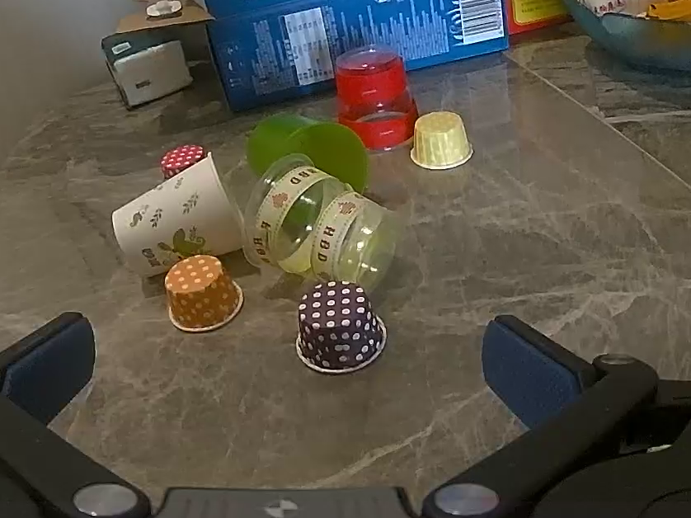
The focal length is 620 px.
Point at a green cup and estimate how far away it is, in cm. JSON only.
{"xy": [336, 150], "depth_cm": 41.4}
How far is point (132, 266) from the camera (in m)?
0.399
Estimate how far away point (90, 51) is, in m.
0.814
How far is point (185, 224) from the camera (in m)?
0.387
